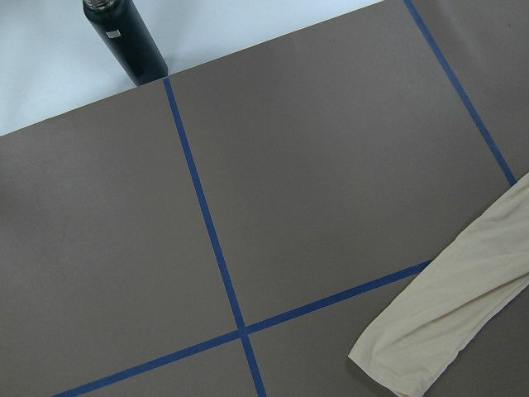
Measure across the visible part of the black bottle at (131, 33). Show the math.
Real size ~ 6.8 cm
Endpoints: (108, 46), (146, 26)
Size in pixels = sqrt((146 - 108)**2 + (46 - 26)**2) = 43 px
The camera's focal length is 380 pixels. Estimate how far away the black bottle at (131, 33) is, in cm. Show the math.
Depth = focal length * real size / size in pixels = 380 * 6.8 / 43 = 60.1 cm
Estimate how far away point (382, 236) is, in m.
0.504
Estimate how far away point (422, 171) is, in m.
0.523
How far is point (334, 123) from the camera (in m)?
0.555
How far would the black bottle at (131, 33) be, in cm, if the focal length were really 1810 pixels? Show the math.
Depth = focal length * real size / size in pixels = 1810 * 6.8 / 43 = 286.2 cm
